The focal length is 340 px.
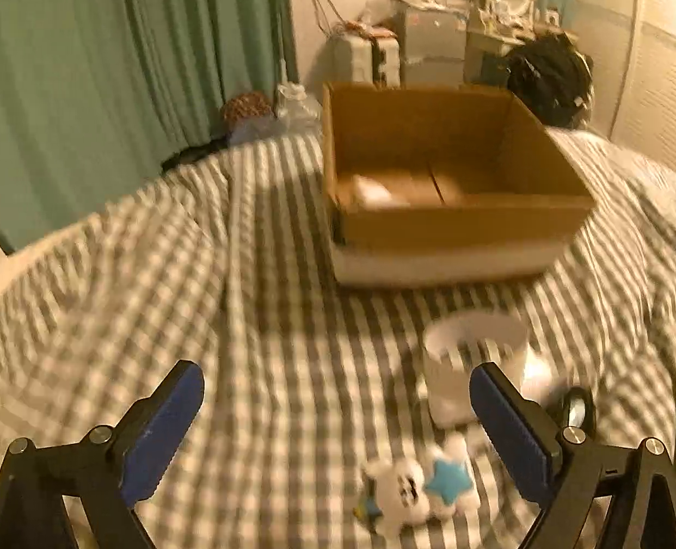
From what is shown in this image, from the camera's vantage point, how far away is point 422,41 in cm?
142.8

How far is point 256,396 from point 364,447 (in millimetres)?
80

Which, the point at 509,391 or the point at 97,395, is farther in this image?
the point at 97,395

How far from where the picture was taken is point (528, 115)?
28.2 cm

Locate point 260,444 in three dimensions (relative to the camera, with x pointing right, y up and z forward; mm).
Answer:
(-50, -111, 195)

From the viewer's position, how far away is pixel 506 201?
19.9 centimetres

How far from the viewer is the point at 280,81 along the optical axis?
182.2cm

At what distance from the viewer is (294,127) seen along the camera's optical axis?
1.406m

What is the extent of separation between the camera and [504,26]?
4.979ft

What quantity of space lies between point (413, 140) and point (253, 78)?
1946mm

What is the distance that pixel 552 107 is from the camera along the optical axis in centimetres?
101.2

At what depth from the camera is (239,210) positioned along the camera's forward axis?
1.023ft

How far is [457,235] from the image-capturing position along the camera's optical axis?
0.217 metres

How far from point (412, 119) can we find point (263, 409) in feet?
1.036

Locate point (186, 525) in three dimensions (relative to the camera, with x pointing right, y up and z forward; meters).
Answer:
(-0.086, -0.144, 0.137)

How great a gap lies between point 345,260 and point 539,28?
2.491 meters

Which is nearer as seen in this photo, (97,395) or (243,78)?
(97,395)

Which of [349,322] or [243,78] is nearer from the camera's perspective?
[349,322]

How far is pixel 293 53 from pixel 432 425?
207.9 centimetres

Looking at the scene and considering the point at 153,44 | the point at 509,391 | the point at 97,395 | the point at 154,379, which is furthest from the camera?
the point at 153,44

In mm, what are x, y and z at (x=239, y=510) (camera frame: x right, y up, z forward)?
(-60, -144, 161)

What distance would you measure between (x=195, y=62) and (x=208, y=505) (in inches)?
85.88

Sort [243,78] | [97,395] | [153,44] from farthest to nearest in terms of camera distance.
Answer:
1. [243,78]
2. [153,44]
3. [97,395]
